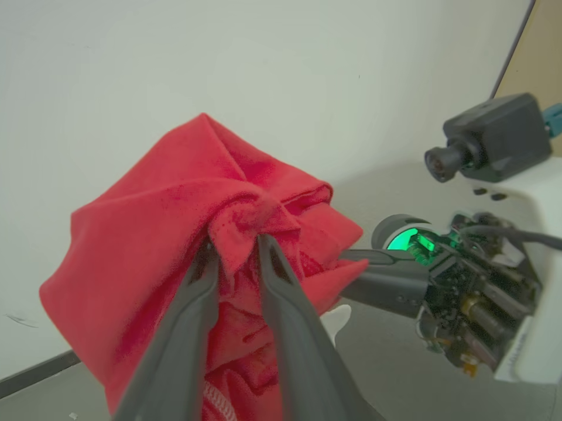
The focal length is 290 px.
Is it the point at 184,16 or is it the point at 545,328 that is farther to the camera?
the point at 184,16

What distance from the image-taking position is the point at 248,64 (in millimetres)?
517

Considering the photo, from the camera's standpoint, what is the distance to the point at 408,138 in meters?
1.18

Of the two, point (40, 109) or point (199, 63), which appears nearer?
point (40, 109)

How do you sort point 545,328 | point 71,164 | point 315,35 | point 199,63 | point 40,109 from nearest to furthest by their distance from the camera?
1. point 545,328
2. point 40,109
3. point 71,164
4. point 199,63
5. point 315,35

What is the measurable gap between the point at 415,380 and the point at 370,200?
0.35 metres

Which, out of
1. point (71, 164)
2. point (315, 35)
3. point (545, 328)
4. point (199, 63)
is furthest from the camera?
point (315, 35)

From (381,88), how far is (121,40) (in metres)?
0.72

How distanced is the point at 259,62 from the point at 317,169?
14.13 inches

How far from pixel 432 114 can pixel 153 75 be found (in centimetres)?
117.5

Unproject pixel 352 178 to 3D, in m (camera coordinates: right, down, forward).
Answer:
(0.238, -0.108, 1.002)

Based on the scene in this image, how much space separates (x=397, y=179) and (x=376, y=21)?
0.40 meters

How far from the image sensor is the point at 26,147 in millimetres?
331

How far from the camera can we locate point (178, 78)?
438 millimetres

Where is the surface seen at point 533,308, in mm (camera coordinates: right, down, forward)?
(93, 36, 115)

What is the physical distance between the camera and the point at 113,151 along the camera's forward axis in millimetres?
416

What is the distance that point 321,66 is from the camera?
2.131 ft

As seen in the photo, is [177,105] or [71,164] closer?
[71,164]

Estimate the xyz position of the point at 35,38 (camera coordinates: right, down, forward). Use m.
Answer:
(-0.289, -0.205, 0.292)

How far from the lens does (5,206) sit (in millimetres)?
341

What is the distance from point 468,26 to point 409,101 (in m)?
0.38

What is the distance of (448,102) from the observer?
4.246 feet

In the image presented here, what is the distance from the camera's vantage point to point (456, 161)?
136 mm
